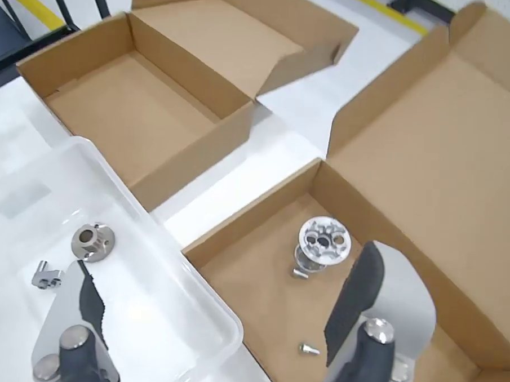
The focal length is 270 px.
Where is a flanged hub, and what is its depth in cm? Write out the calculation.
Position in the image: (91, 241)
Edges: (79, 228), (107, 256)
Span in the image = √((107 − 79)² + (256 − 228)²) = 40 px
Real span ≈ 4.9 cm
Depth = focal length × real span ÷ span in the image = 270 × 4.9 ÷ 40 = 33.1 cm
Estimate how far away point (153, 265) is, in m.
0.345
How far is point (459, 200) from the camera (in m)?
0.271
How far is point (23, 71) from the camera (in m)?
0.408
